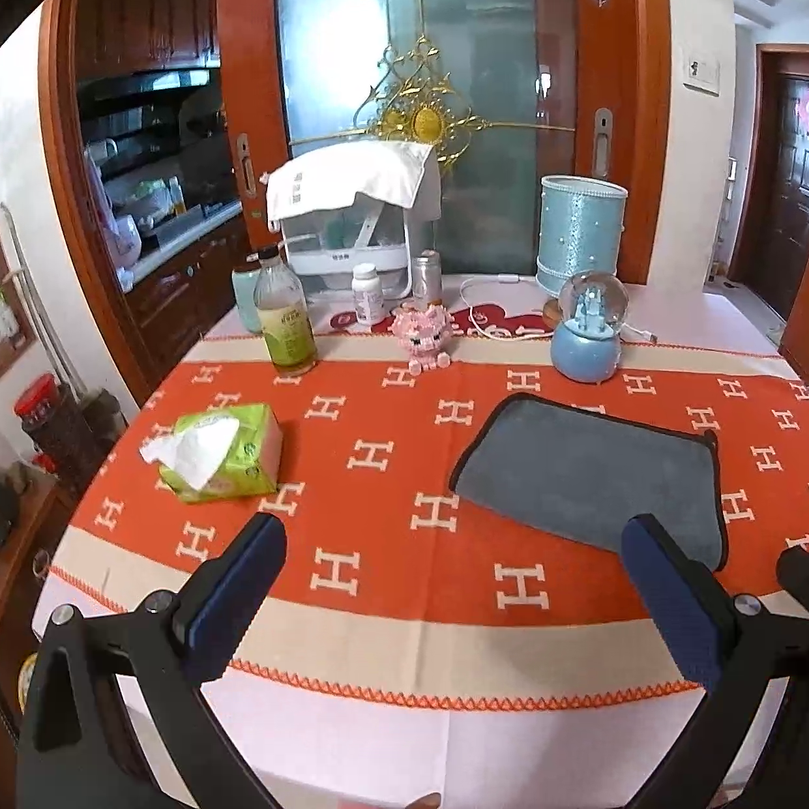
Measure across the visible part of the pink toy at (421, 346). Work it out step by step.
Physical size ≈ 8.7 cm
Edges: (421, 311), (421, 371)
Apparent size = 371 - 311 = 60 px
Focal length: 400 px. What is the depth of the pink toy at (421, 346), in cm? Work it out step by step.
Depth = focal length × physical size / apparent size = 400 × 8.7 / 60 = 58.0 cm
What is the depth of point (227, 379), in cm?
58.4
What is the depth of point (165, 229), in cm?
127.8
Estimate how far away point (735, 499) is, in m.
0.376
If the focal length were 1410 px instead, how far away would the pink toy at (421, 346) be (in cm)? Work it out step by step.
Depth = focal length × physical size / apparent size = 1410 × 8.7 / 60 = 204.4 cm
